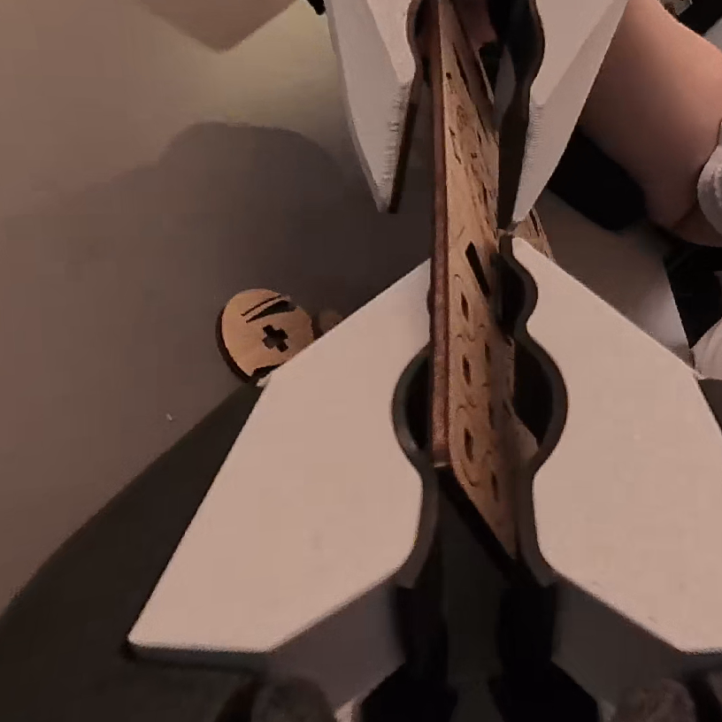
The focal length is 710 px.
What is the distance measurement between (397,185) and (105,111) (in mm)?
98

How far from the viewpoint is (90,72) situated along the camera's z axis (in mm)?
207

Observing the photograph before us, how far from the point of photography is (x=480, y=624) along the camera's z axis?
0.20 metres

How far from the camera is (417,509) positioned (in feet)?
0.26

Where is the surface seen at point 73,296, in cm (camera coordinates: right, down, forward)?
(-6.1, -1.5, 17.4)

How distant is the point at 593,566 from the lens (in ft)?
0.23

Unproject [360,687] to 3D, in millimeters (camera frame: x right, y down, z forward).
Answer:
(1, 33, 76)

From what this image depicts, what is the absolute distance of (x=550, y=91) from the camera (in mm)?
143

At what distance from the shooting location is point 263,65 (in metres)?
0.26

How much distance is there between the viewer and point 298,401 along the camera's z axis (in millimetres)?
97

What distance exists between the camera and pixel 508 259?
0.12 m

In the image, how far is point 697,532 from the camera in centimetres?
7.1

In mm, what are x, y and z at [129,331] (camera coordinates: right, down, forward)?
(-50, -7, 178)
